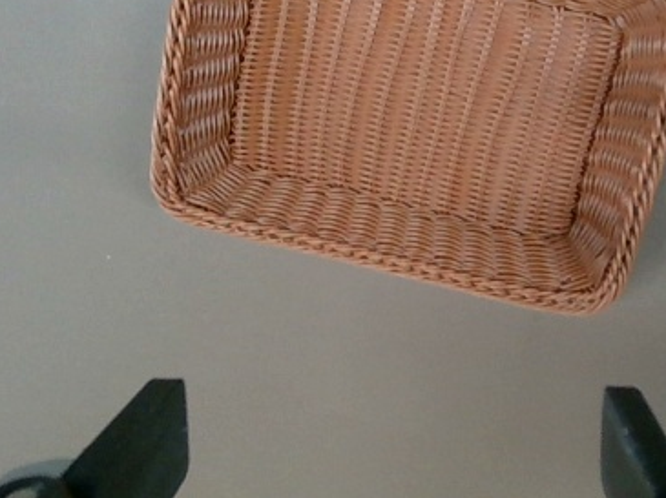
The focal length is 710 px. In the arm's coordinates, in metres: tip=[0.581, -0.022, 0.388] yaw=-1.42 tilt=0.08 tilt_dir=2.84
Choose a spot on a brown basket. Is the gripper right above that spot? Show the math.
Brown basket: at (216, 22)
Where the gripper would land: (444, 157)
Offset right in the image: about -0.159 m
Offset up in the image: about 0.105 m
Image right, in the arm's axes = (cos(yaw), sin(yaw)) = (cos(-1.42), sin(-1.42)) = (0.150, -0.989)
Image up, in the arm's axes = (-sin(yaw), cos(yaw)) = (0.989, 0.150)
Move = offset right * image right + offset up * image up = -0.159 * (0.150, -0.989) + 0.105 * (0.989, 0.150) = (0.080, 0.173) m
Target = tip + move = (0.581, -0.022) + (0.080, 0.173) = (0.661, 0.151) m
Length of the move = sqrt(0.080^2 + 0.173^2) = 0.191 m
Lined up (within 0.02 m)? 0.191 >= 0.02, so no
